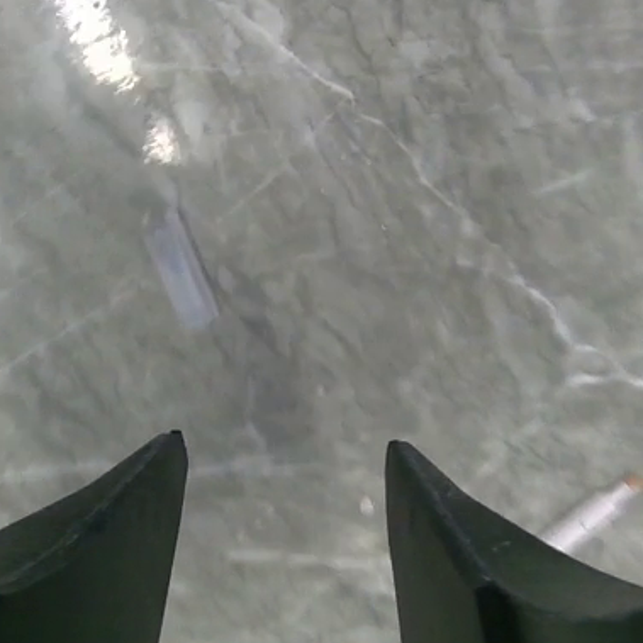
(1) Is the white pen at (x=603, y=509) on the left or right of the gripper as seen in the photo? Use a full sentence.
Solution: To grasp the white pen at (x=603, y=509), the jaws have to slide right.
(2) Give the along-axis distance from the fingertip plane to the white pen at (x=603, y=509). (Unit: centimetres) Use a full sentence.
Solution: For the fingertips to be even with the white pen at (x=603, y=509), the arm must advance 8.9 centimetres.
